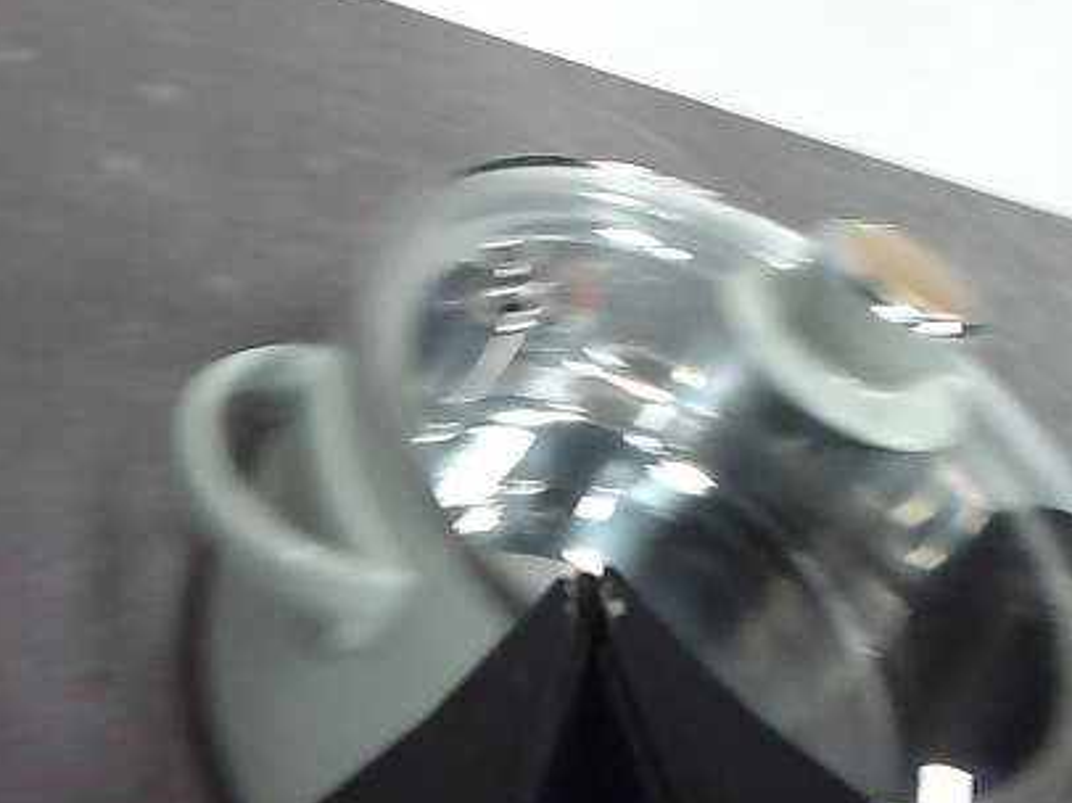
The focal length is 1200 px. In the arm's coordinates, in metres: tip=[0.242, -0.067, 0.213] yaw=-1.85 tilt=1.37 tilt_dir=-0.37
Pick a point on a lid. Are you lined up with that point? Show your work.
Lid: pixel (685, 392)
Where the gripper would land if lowered straight down: below the picture
Gap right in the picture: about 0.091 m
Gap up in the picture: about 0.252 m
Picture right, in the arm's axes = (cos(yaw), sin(yaw)) = (cos(-1.85), sin(-1.85)) = (-0.276, -0.961)
Picture up, in the arm's axes = (-sin(yaw), cos(yaw)) = (0.961, -0.276)
Move = gap right * picture right + gap up * picture up = 0.091 * (-0.276, -0.961) + 0.252 * (0.961, -0.276) = (0.217, -0.157) m
New position = tip + move = (0.242, -0.067) + (0.217, -0.157) = (0.459, -0.224) m
Length of the move = sqrt(0.217^2 + (-0.157)^2) = 0.268 m
Lined up (within 0.02 m)? 0.268 >= 0.02, so no
